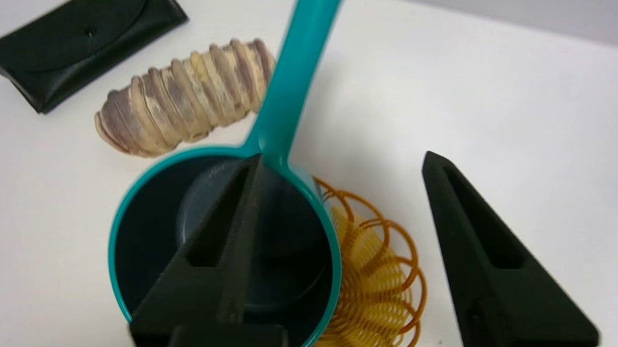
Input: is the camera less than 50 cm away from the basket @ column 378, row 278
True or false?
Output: true
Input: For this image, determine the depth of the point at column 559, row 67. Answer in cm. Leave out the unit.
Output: 30.8
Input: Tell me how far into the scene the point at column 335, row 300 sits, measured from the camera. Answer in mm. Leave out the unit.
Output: 156
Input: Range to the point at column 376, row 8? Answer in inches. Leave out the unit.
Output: 13.6
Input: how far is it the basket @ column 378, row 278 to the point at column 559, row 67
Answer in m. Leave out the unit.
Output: 0.268
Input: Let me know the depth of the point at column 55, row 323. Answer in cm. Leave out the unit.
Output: 24.8
